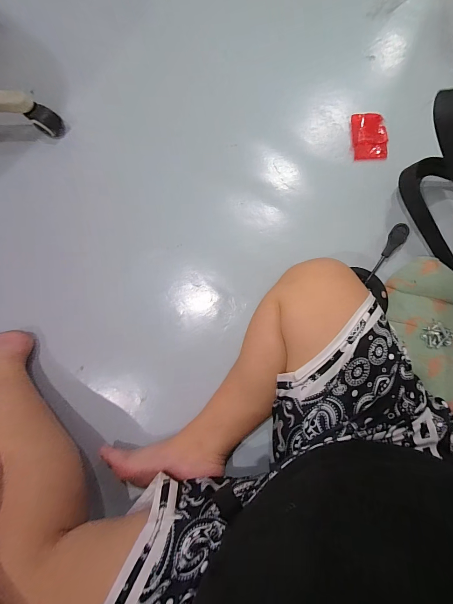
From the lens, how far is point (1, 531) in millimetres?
389

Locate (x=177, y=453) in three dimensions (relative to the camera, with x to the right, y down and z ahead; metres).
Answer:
(-0.069, 0.240, 0.489)

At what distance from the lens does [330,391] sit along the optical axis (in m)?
0.354

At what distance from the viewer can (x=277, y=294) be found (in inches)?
16.23

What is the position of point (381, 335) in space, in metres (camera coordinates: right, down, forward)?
(0.222, 0.044, 0.367)

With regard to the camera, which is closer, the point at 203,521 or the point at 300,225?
the point at 203,521

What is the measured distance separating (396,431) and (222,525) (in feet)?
0.819

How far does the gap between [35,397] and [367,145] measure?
804 mm

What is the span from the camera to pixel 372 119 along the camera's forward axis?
532 millimetres

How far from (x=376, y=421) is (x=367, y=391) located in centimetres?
3.8

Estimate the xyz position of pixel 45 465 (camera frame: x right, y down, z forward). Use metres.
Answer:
(-0.251, 0.229, 0.460)

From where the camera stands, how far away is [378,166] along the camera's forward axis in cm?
52.6

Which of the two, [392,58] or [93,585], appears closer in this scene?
[93,585]

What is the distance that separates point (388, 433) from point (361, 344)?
11.1cm

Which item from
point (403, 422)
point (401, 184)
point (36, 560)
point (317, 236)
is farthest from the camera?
point (317, 236)

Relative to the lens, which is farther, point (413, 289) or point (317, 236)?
point (317, 236)

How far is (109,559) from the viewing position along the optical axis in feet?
1.341

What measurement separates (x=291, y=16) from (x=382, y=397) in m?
0.983

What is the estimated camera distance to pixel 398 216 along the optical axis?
0.521 m

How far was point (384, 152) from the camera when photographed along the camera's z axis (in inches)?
20.51

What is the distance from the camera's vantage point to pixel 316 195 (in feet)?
1.984

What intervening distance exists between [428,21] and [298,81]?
342mm

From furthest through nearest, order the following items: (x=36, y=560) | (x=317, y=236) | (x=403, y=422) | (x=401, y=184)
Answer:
(x=317, y=236), (x=401, y=184), (x=36, y=560), (x=403, y=422)
